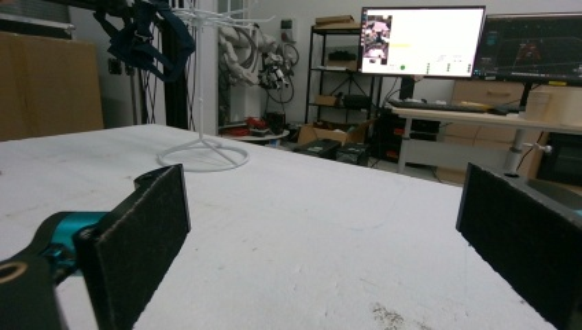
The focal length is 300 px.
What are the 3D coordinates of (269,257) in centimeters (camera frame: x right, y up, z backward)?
(-1.6, -7.1, -22.7)

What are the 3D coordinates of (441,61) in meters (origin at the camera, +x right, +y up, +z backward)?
(0.797, 0.547, -1.576)

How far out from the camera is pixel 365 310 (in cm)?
18.1

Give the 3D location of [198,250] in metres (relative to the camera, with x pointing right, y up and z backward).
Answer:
(-0.072, -0.067, -0.230)

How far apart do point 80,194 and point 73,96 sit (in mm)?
1760

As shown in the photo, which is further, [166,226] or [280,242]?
[280,242]

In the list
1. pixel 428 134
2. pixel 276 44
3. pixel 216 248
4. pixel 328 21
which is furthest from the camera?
pixel 276 44

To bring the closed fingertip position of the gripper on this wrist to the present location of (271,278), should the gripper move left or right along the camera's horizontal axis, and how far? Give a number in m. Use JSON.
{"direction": "left", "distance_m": 0.023}

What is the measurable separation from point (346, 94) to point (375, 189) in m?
3.107

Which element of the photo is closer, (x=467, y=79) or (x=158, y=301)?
(x=158, y=301)

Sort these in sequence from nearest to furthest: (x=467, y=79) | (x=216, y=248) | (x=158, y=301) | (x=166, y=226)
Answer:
1. (x=166, y=226)
2. (x=158, y=301)
3. (x=216, y=248)
4. (x=467, y=79)

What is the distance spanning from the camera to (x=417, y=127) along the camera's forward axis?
255.4 centimetres

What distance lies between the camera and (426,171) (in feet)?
8.852

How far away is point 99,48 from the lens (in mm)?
1966

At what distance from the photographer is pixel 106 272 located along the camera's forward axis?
5.6 cm

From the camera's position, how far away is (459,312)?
0.183 m

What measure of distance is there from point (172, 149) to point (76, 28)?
6.846ft

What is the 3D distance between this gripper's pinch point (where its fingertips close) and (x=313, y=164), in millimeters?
352

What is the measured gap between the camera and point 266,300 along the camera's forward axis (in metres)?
0.185

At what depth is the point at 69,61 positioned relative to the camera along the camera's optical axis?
1.632 m

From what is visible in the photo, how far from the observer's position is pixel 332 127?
9.549ft

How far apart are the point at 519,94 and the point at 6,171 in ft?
8.470

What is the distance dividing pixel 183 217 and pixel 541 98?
159.0cm

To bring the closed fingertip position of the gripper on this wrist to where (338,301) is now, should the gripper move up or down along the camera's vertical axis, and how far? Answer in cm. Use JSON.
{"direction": "down", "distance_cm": 8.0}

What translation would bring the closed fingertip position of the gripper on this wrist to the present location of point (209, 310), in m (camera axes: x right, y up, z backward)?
(-0.057, -0.079, -0.062)

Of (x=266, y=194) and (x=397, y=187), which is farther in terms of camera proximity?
(x=397, y=187)

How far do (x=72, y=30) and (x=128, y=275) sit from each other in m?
2.384
